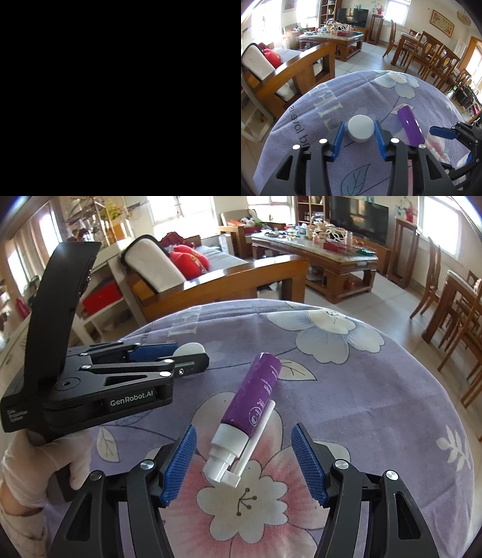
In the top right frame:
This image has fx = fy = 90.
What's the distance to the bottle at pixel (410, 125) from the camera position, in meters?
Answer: approximately 0.121 meters
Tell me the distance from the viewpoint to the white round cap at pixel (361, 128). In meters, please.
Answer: approximately 0.110 meters
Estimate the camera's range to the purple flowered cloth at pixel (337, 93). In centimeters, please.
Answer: approximately 14.3 centimeters
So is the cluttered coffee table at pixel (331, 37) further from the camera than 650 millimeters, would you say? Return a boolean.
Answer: true
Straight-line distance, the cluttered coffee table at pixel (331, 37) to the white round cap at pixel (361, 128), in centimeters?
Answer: approximately 163.3 centimeters
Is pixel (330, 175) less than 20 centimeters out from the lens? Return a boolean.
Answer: true
